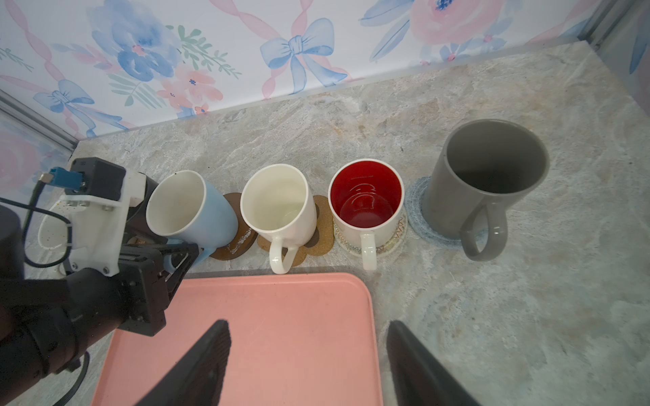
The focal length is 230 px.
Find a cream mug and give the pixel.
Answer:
(281, 207)

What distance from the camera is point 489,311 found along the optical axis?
262 mm

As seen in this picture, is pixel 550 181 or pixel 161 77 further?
pixel 161 77

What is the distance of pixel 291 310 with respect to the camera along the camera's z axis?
310 mm

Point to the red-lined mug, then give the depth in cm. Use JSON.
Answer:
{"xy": [366, 200], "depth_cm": 32.6}

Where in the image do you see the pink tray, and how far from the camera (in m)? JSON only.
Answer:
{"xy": [281, 298], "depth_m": 0.320}

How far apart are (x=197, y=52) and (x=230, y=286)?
414 mm

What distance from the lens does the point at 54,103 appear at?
1.788 feet

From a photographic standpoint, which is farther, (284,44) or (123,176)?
(284,44)

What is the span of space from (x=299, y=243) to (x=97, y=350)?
0.360m

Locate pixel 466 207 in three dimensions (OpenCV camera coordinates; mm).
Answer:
(156, 4, 227)

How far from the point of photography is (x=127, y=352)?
33.8cm

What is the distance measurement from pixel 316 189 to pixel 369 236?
0.156m

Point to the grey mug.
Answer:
(485, 182)

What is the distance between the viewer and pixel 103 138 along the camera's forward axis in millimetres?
589

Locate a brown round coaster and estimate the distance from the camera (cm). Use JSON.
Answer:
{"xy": [236, 241], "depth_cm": 36.8}

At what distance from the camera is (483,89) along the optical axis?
38.9 centimetres

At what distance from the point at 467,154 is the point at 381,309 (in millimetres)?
198

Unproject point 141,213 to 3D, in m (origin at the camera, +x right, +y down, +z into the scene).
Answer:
(-0.231, 0.014, 0.313)

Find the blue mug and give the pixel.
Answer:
[197,214]

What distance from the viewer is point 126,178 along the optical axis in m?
0.214

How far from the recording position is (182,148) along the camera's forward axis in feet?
1.679

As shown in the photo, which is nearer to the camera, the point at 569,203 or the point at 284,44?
the point at 569,203
